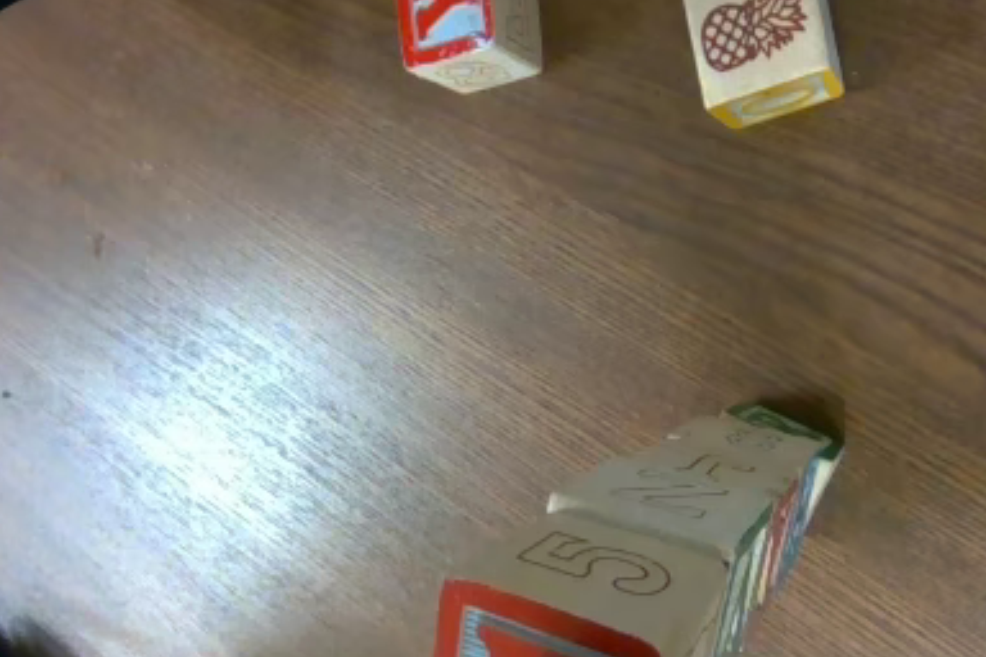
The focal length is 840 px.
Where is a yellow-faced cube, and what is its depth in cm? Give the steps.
Pixel: (758, 6)
Edge pixels: (693, 55), (830, 21)
Size in pixels = sqrt((830 - 693)**2 + (55 - 21)**2) = 141 px
Physical size ~ 3.2 cm
Distance from the camera = focal length * physical size / size in pixels = 840 * 3.2 / 141 = 19.1 cm
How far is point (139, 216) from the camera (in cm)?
32.7
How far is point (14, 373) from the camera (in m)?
0.37
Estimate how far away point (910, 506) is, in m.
0.22
